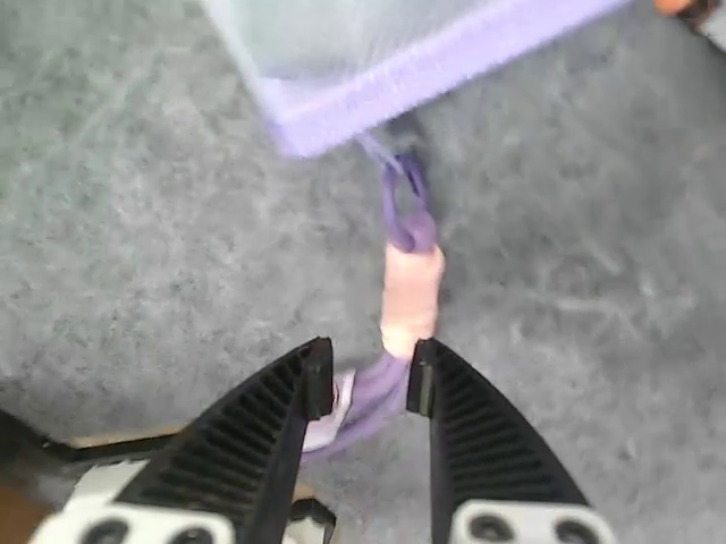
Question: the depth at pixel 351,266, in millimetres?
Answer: 150 mm

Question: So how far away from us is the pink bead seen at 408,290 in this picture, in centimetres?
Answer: 14.7 cm

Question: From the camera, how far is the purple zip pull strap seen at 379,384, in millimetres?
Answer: 170 mm

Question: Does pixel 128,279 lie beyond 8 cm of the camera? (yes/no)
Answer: yes

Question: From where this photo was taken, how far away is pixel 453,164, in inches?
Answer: 5.2 in

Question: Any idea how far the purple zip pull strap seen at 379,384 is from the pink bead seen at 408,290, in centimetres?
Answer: 4.1 cm

